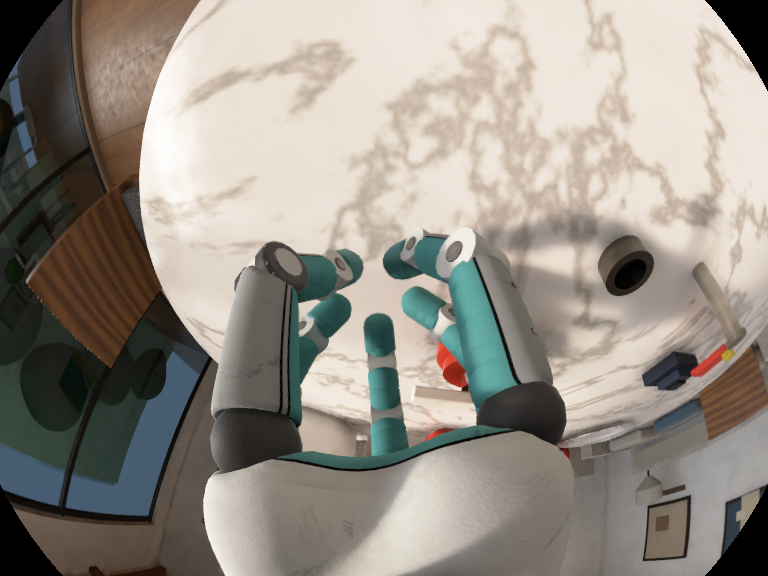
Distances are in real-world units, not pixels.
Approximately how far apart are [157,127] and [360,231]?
0.203m

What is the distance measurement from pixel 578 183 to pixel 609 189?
1.01 inches

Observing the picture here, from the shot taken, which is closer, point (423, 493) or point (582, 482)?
point (423, 493)

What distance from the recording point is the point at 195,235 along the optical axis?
0.709 feet

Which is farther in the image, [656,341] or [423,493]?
[656,341]

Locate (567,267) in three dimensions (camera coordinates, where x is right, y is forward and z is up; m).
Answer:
(0.142, 0.166, 0.016)

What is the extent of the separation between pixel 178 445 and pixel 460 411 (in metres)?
3.661

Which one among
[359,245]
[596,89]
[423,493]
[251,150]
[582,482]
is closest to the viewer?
[423,493]

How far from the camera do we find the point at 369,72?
10.2cm

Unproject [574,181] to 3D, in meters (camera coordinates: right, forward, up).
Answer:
(0.116, 0.119, 0.065)

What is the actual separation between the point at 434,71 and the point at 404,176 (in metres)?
0.066

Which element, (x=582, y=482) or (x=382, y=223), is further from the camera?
(x=582, y=482)

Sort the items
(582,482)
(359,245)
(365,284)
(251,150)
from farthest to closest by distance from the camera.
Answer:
1. (582,482)
2. (365,284)
3. (359,245)
4. (251,150)

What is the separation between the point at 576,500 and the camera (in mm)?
2126

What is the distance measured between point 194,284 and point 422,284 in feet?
0.976

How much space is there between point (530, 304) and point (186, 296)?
44.7cm

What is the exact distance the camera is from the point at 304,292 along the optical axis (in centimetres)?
8.2

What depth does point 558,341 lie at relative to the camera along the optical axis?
234 millimetres

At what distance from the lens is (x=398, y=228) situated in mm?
175

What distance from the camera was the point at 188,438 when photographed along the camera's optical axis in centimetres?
233.8

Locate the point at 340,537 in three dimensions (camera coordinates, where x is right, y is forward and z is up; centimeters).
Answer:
(-0.6, 2.5, -3.6)

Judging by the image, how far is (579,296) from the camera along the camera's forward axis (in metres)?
0.184

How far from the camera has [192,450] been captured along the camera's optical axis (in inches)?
90.22
